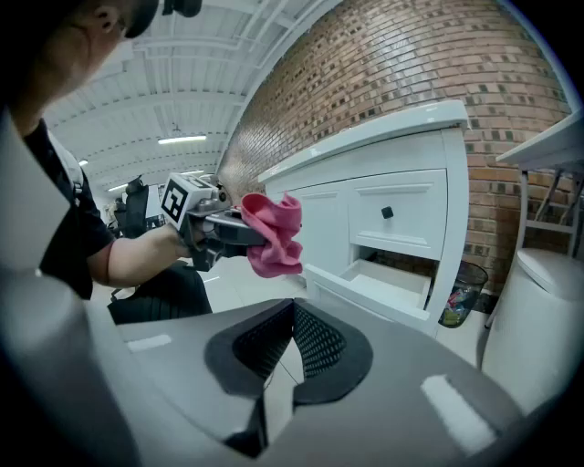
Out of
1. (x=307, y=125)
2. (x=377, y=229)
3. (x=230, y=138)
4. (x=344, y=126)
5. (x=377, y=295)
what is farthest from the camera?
(x=230, y=138)

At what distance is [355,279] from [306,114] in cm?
133.6

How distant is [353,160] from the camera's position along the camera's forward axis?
392 millimetres

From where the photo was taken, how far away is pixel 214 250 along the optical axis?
209 millimetres

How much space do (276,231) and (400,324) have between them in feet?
0.837

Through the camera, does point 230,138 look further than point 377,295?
Yes

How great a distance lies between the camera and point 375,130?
0.913ft

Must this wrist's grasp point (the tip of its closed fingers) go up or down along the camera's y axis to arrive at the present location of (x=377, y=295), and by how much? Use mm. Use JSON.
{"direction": "down", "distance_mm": 63}

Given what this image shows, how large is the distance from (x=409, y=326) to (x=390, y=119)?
43.9 cm

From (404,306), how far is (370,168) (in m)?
0.365

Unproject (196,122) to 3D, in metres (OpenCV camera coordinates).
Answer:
(-2.222, -2.503, 2.253)

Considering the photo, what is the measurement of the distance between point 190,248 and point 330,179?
47.6 cm

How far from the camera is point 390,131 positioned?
25.3 cm

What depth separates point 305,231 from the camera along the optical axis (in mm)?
677

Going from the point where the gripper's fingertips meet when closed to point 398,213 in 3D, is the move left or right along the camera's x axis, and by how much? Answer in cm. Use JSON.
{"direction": "right", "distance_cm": 29.2}

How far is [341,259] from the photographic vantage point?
0.529m

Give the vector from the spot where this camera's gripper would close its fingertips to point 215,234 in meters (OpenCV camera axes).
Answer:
(-0.109, -0.049, 0.082)

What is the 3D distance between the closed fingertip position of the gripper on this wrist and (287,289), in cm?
91.6

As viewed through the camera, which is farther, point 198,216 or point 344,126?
point 344,126

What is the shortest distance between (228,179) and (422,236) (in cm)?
417.6

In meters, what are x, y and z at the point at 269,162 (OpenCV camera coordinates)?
(-0.312, -0.889, 1.639)

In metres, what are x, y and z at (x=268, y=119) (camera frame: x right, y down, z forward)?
(-0.323, -1.443, 1.451)

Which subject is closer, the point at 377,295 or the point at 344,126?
the point at 377,295

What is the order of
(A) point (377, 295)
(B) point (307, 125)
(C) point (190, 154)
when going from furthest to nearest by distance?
(C) point (190, 154) > (B) point (307, 125) > (A) point (377, 295)

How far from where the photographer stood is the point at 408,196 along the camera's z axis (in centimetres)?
29.1

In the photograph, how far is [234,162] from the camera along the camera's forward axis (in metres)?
2.861

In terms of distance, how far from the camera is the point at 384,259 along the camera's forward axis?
0.765 m
